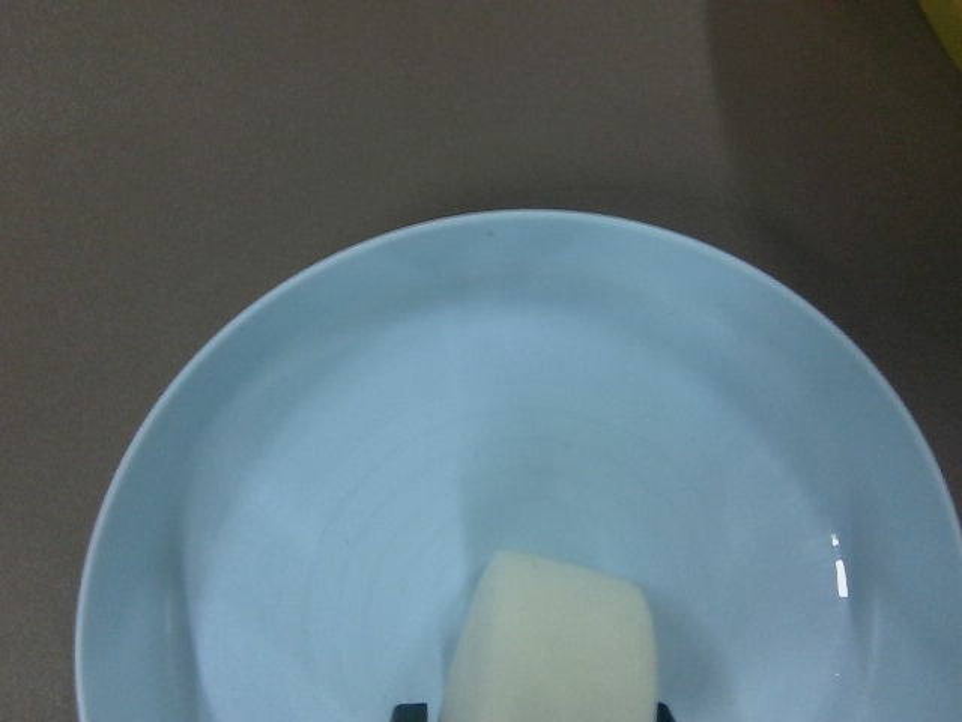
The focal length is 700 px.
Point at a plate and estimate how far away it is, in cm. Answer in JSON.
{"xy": [576, 387], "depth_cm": 15.8}
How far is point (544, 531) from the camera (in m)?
0.16
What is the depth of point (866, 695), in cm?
15.5
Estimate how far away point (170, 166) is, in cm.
15.7
